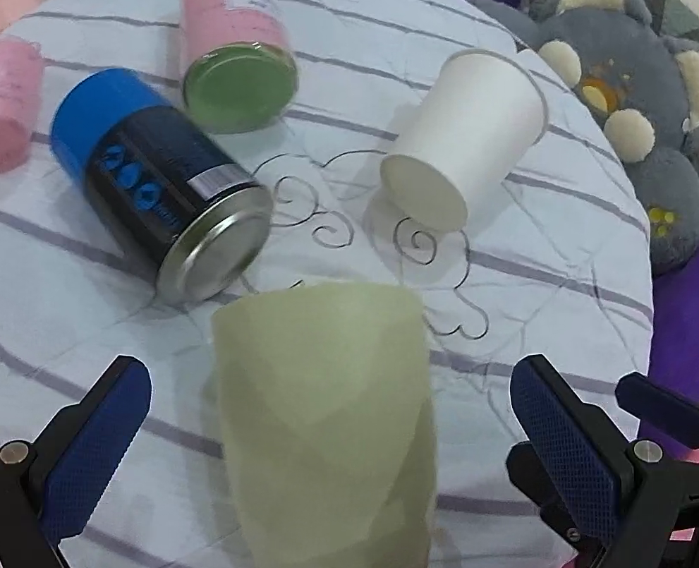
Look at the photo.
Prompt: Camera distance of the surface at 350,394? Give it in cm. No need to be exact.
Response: 12 cm

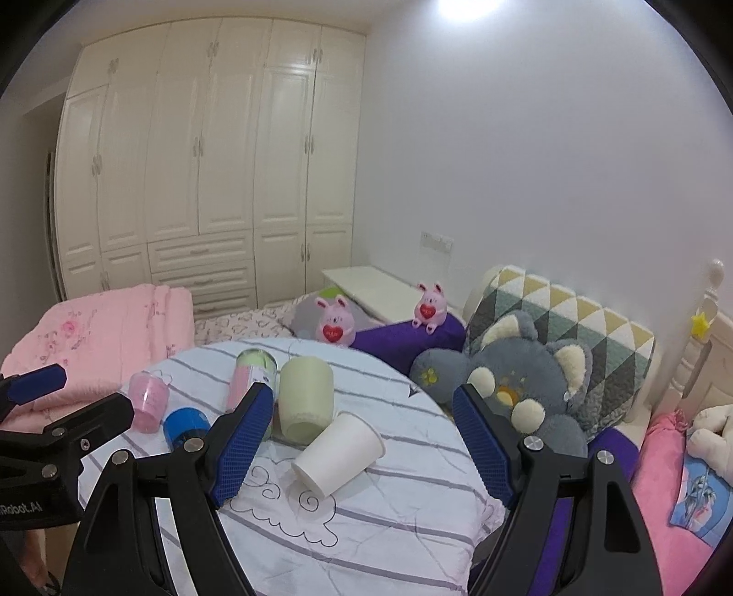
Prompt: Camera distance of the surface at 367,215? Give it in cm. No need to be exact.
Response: 196 cm

